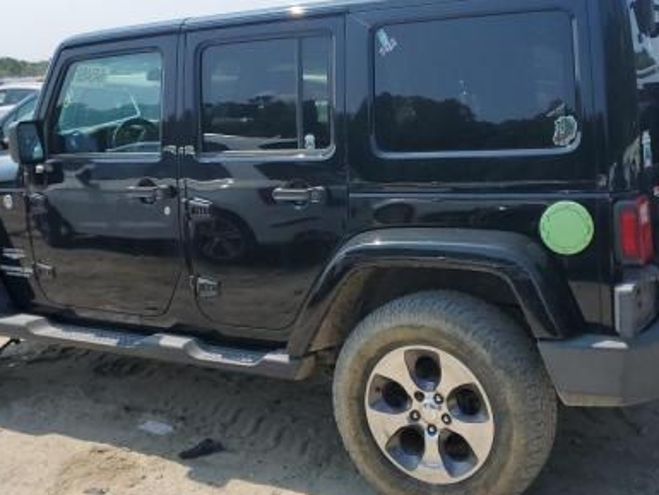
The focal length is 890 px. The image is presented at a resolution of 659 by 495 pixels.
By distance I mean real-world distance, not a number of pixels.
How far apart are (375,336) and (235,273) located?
2.68 ft

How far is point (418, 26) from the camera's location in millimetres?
3362

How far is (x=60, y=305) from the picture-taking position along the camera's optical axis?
15.3ft

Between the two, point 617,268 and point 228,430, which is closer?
point 617,268

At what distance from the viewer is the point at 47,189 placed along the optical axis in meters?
4.54

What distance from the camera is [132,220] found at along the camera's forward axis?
4206 mm

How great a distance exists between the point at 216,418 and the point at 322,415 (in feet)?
1.81

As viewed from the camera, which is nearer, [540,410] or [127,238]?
[540,410]

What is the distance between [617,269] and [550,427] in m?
0.63

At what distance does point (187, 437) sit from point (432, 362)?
1.60 meters

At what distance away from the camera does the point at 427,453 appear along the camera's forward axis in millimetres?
3397

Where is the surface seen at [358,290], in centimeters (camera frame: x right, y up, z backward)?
(12, -17, -357)

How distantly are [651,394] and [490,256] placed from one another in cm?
74

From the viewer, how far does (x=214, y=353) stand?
3.96 metres

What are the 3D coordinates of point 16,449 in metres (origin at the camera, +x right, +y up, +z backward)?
(-1.53, -0.99, -4.41)

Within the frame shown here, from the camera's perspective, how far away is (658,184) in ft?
10.6

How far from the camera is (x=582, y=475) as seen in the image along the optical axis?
3755mm

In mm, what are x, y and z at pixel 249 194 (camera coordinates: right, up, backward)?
(-341, 226, -3783)

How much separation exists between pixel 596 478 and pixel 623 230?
1.29m

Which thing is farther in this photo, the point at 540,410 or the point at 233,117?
the point at 233,117

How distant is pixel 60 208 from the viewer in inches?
177
